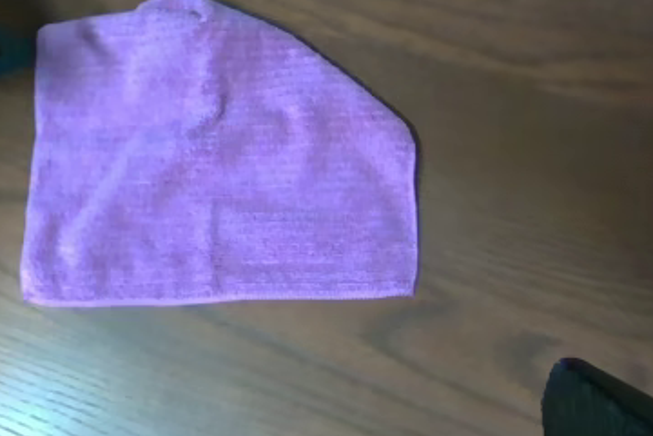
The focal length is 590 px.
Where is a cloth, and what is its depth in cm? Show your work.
Position in the image: (225, 162)
Edges: (36, 151), (413, 144)
Size in pixels = √((413 - 36)² + (151 - 144)²) = 377 px
Real size ≈ 28.5 cm
Depth = focal length · real size / size in pixels = 590 · 28.5 / 377 = 44.6 cm
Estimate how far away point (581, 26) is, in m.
0.454
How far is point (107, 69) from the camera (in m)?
0.458
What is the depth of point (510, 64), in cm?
45.0
